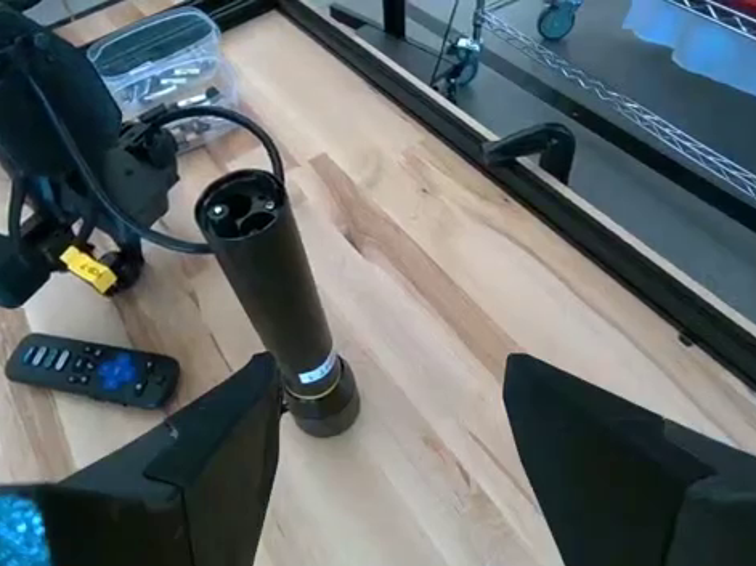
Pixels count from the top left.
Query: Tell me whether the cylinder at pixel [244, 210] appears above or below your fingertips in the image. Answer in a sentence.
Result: In the image, the cylinder at pixel [244, 210] is above the fingertips.
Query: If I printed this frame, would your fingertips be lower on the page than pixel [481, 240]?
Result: Yes.
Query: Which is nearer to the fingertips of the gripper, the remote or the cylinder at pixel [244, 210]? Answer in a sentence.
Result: Go with the cylinder.
